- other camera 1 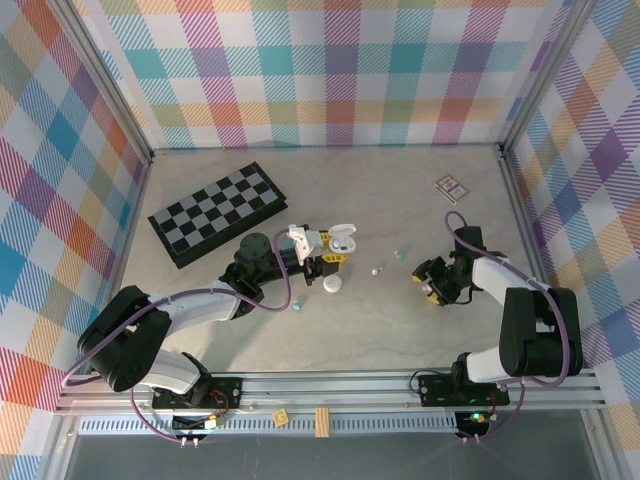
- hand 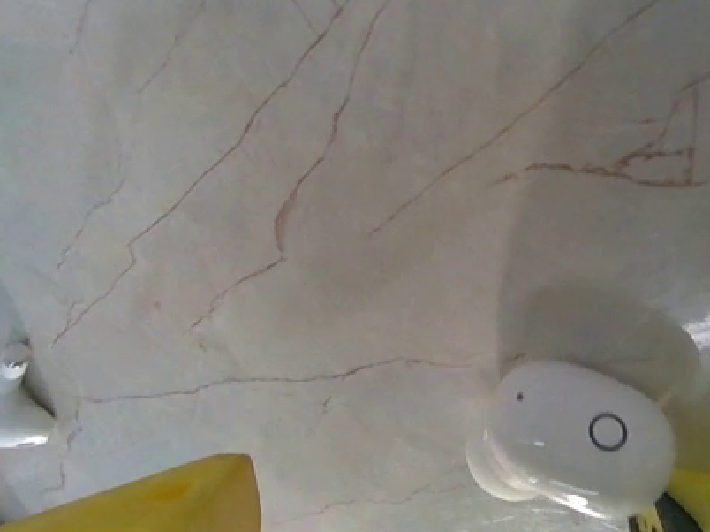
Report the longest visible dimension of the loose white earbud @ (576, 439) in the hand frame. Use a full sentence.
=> The maximum extent of the loose white earbud @ (576, 439) in the hand frame is roughly 2 centimeters.
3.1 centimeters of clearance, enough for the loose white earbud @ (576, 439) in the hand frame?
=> yes
